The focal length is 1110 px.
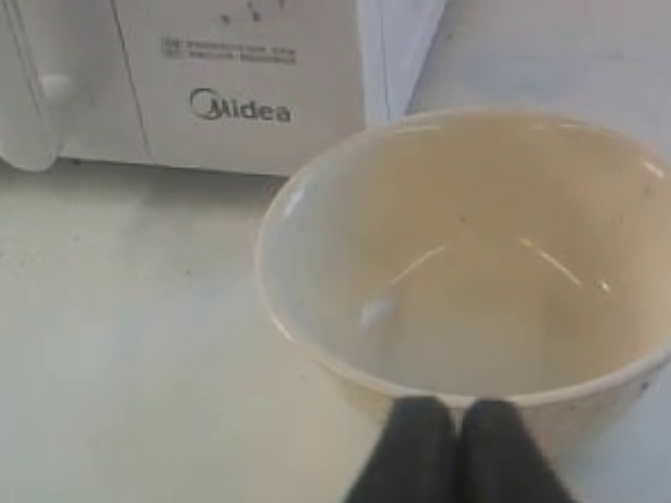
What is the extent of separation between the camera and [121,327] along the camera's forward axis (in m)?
0.393

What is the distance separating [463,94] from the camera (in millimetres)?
498

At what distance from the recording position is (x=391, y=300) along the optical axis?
0.373 meters

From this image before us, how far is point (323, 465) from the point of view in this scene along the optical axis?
337 millimetres

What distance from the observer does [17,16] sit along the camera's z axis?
36.7 centimetres

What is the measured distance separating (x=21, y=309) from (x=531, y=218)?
0.589 feet

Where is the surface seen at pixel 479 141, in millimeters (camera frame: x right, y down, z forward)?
(47, -36, 358)

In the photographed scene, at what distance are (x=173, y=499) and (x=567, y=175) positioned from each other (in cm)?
15.6

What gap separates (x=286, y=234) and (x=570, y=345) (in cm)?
10.1

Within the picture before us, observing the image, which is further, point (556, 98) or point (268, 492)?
point (556, 98)

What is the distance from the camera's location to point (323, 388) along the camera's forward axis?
361 mm

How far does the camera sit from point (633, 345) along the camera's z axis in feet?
1.117

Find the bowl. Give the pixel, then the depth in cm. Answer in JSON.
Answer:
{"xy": [490, 254], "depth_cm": 38.1}

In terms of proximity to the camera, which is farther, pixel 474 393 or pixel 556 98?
pixel 556 98

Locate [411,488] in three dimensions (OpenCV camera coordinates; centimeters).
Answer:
(0.7, 2.1, 9.8)

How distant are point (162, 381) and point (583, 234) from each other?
0.145m

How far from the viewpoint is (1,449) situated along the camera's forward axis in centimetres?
35.4
